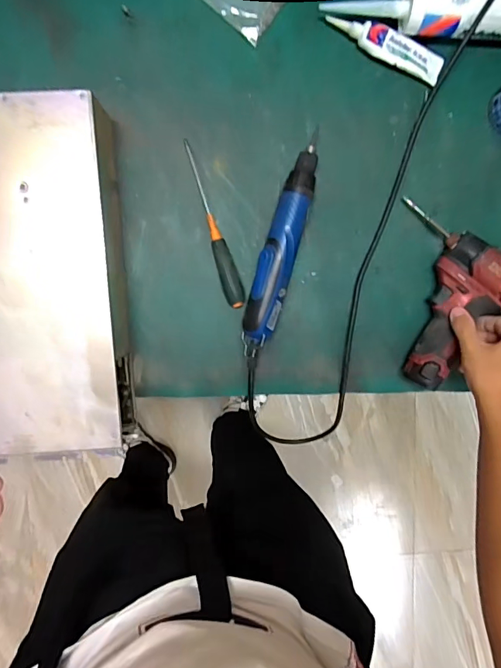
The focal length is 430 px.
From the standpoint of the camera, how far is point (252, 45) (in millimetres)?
527

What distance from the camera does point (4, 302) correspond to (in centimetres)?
47.7

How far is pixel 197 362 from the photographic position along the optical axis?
0.568m

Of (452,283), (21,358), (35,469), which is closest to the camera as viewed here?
(21,358)

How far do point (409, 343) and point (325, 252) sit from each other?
16.4cm

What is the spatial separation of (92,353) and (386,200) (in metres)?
0.406

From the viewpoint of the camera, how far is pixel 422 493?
137.1 centimetres

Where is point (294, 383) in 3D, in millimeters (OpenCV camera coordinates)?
(58, 66, 579)

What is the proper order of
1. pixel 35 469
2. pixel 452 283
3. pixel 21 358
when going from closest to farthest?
pixel 21 358 < pixel 452 283 < pixel 35 469

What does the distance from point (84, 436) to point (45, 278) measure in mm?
181

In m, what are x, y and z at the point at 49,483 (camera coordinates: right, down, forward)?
(-0.608, 0.452, 1.313)

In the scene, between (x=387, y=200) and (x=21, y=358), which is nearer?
(x=21, y=358)

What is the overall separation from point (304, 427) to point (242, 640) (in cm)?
96.8

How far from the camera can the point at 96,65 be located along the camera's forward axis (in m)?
0.520

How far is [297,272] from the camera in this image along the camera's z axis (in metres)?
0.564

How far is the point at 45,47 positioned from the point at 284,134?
0.301 meters

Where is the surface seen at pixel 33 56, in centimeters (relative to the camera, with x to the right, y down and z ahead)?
(-25.7, -32.9, 51.5)

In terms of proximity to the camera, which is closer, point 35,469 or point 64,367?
point 64,367

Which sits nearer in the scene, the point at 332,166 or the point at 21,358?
the point at 21,358

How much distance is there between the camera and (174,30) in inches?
20.62

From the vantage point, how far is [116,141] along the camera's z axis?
0.532 m

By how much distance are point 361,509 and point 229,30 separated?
1.314 metres

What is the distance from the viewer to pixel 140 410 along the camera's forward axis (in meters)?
1.300
